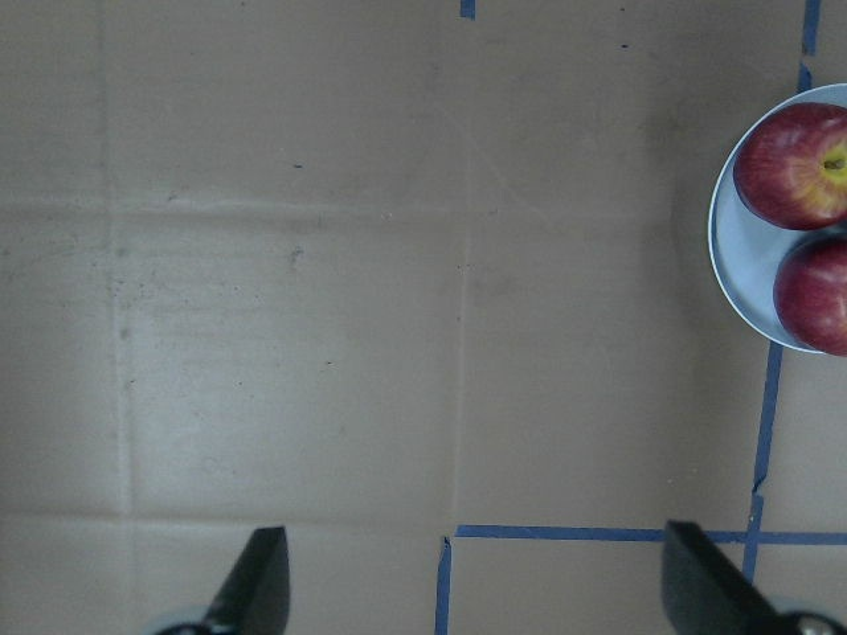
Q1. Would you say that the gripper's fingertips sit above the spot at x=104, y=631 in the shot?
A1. yes

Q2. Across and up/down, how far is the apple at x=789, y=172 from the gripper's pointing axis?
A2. 0.199 m to the right / 0.123 m up

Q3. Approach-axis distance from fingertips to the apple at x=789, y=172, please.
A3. 0.214 m

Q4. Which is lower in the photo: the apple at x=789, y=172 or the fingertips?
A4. the fingertips

